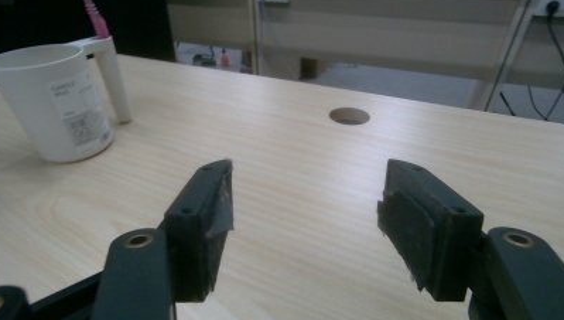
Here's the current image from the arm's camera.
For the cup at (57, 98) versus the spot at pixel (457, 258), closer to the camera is the spot at pixel (457, 258).
